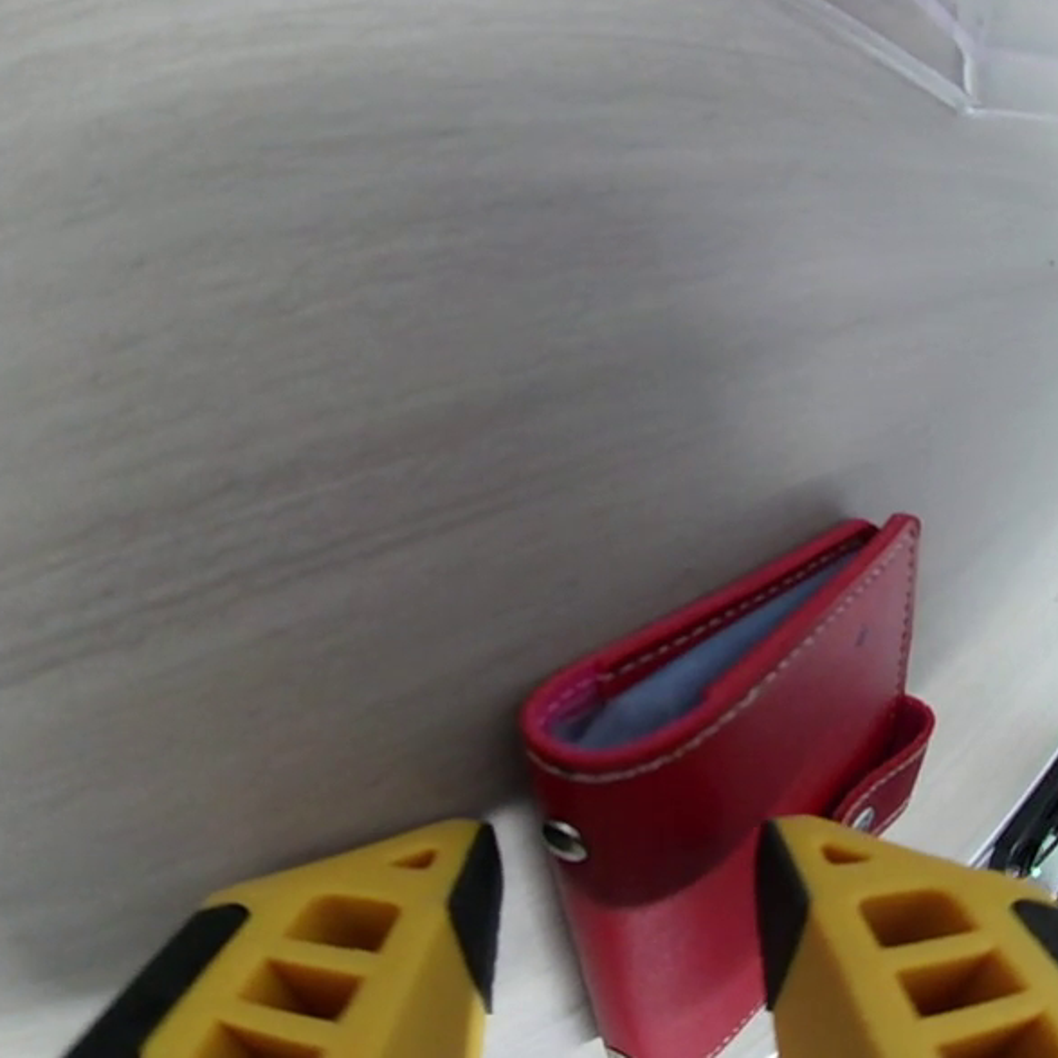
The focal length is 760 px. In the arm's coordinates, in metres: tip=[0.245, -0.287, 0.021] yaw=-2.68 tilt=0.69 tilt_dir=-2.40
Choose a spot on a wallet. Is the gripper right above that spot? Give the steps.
Wallet: at (757, 705)
Where the gripper would land: (619, 872)
Error right in the picture ≈ 0.019 m
Error up in the picture ≈ 0.022 m
Picture right, in the arm's axes = (cos(yaw), sin(yaw)) = (cos(-2.68), sin(-2.68)) = (-0.895, -0.445)
Picture up, in the arm's axes = (-sin(yaw), cos(yaw)) = (0.445, -0.895)
Move = error right × picture right + error up × picture up = 0.019 × (-0.895, -0.445) + 0.022 × (0.445, -0.895) = (-0.007, -0.028) m
Goal = tip + move = (0.245, -0.287) + (-0.007, -0.028) = (0.238, -0.315) m
Length of the move = √((-0.007)² + (-0.028)²) = 0.029 m
Lined up (within 0.02 m)? 0.029 ≥ 0.02, so no
